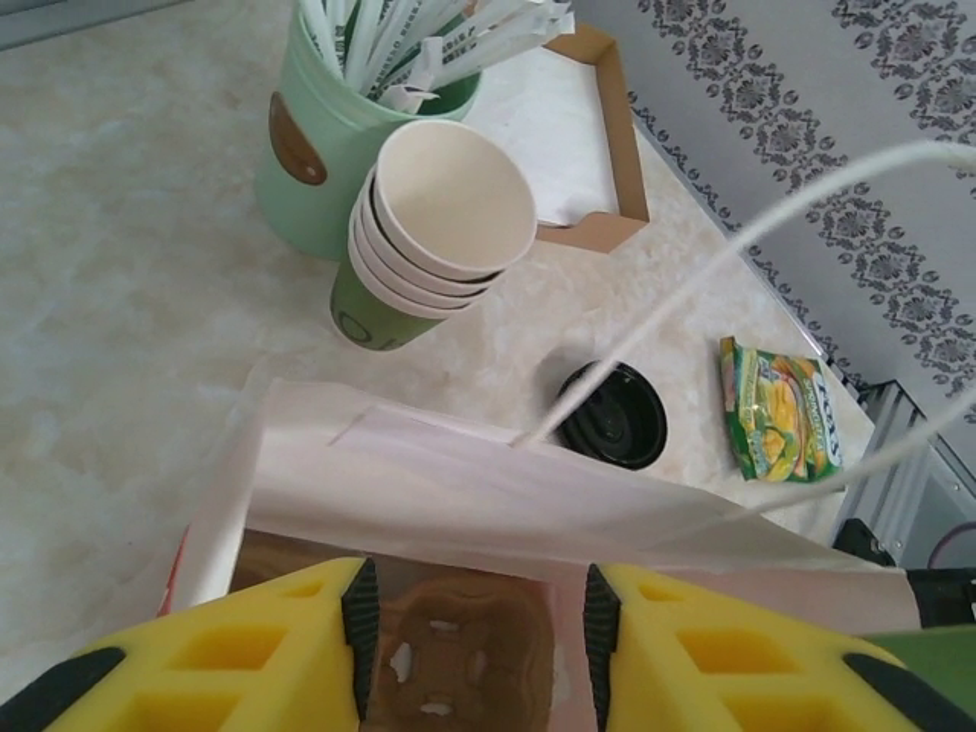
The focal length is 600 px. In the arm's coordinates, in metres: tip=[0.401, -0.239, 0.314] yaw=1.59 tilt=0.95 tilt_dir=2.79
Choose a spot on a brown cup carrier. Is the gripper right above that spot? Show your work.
Brown cup carrier: at (473, 671)
Spot straight below the gripper: (245, 614)
Offset right in the image ≈ 0.128 m
Offset up in the image ≈ -0.029 m
Image right, in the arm's axes = (cos(yaw), sin(yaw)) = (cos(1.59), sin(1.59)) = (-0.019, 1.000)
Image up, in the arm's axes = (-sin(yaw), cos(yaw)) = (-1.000, -0.019)
Move = offset right × image right + offset up × image up = 0.128 × (-0.019, 1.000) + (-0.029) × (-1.000, -0.019) = (0.027, 0.129) m
New position = tip + move = (0.401, -0.239) + (0.027, 0.129) = (0.428, -0.110) m
Distance to move = √(0.027² + 0.129²) = 0.132 m
Lined up (within 0.02 m)? 0.132 ≥ 0.02, so no
